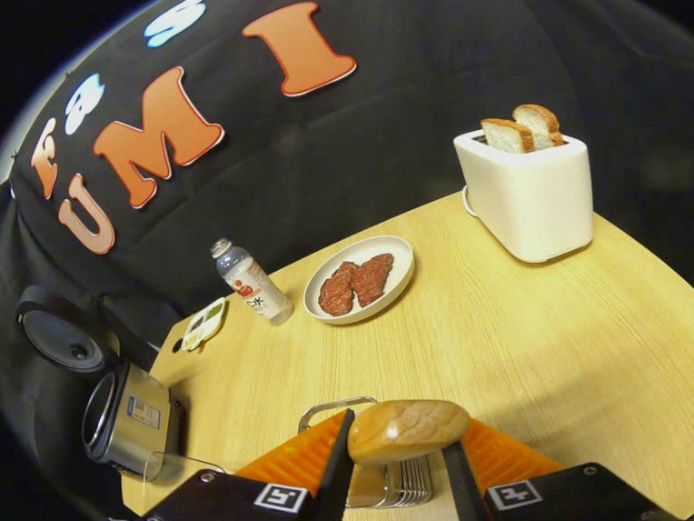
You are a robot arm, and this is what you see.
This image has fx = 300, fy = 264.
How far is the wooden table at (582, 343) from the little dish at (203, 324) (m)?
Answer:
0.777 m
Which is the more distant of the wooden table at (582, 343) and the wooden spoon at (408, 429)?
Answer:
The wooden table
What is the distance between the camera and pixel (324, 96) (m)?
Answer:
0.510 m
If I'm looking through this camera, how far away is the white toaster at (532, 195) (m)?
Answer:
0.250 m
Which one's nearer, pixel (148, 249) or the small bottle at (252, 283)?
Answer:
The small bottle at (252, 283)
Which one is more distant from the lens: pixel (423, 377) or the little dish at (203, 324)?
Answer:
The little dish at (203, 324)
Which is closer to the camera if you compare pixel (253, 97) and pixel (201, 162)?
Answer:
Pixel (253, 97)
